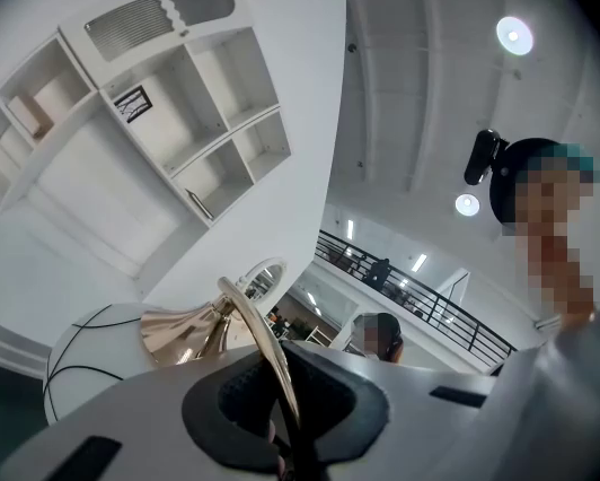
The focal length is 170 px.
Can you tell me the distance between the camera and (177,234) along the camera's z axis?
77.0 cm

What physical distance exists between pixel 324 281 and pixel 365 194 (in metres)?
3.538

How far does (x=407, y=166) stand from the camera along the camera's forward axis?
443.4 cm

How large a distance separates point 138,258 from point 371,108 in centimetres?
565.2

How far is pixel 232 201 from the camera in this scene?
0.788 meters

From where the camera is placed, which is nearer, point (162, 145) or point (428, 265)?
point (162, 145)

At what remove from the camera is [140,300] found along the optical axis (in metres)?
0.560

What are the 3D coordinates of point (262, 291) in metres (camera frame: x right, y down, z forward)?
(-0.432, 0.595, 1.872)

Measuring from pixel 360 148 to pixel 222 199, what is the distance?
541.1 centimetres

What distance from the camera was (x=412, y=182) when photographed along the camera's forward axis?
458.7 cm

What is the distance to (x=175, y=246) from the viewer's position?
716 millimetres

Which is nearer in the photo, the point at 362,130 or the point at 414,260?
the point at 362,130

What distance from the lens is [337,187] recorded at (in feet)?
20.840

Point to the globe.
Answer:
(87, 359)

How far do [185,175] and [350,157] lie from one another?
5.659m

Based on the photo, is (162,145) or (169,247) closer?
(162,145)

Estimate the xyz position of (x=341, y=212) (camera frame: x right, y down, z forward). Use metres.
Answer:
(1.559, -1.052, 6.437)

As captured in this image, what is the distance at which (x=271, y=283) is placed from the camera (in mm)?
1939
